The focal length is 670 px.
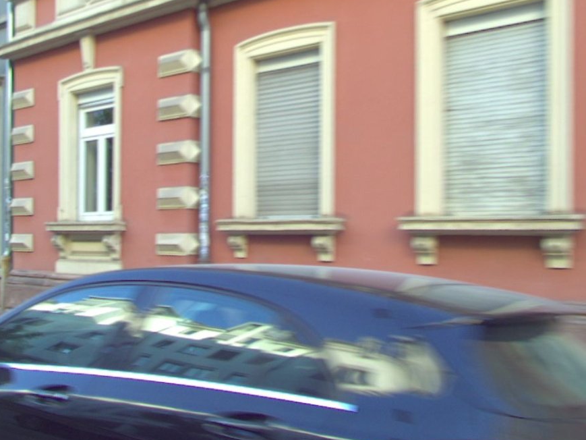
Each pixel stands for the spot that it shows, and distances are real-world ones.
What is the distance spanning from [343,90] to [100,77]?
145 inches

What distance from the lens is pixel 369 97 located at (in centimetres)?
679

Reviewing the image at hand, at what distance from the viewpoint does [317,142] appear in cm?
732

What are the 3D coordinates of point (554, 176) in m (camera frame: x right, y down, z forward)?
(2.15, -0.35, 5.86)

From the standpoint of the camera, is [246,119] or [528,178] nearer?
[528,178]

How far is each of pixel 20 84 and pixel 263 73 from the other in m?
4.34

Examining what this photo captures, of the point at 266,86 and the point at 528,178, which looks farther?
the point at 266,86

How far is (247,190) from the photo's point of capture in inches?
302

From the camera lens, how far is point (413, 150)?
21.4 ft

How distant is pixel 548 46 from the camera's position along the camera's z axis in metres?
6.06

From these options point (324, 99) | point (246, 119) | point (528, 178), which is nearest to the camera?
point (528, 178)

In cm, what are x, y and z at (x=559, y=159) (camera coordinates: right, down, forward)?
(217, -48, 582)

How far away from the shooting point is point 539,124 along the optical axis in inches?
239

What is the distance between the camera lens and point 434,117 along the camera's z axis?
6.43 metres

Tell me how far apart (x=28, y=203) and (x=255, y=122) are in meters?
4.10

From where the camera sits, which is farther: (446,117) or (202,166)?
(202,166)

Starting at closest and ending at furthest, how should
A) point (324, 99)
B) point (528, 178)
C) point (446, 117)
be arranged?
point (528, 178)
point (446, 117)
point (324, 99)

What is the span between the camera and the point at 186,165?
7957mm

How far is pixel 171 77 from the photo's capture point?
808cm

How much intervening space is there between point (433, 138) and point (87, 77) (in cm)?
502

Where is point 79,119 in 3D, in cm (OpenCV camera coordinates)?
(-306, -141, 940)

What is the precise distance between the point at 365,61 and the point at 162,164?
2.82 m

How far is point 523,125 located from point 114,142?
16.4 feet
